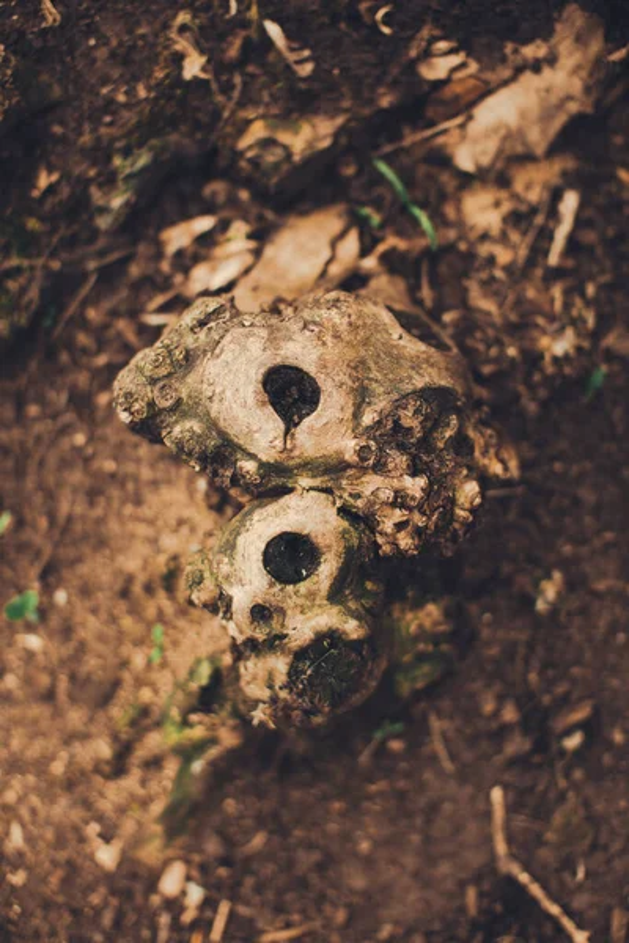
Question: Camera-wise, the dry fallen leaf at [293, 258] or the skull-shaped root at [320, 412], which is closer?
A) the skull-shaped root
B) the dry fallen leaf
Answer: A

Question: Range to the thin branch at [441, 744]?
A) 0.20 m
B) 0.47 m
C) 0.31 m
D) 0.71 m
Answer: B

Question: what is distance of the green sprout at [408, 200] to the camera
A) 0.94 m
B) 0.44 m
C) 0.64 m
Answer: B

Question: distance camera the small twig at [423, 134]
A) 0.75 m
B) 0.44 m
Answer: B

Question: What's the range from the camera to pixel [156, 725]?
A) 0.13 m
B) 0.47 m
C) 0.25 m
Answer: B

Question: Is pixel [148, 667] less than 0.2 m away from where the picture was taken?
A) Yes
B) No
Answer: B

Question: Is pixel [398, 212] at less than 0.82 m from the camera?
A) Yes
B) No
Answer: A

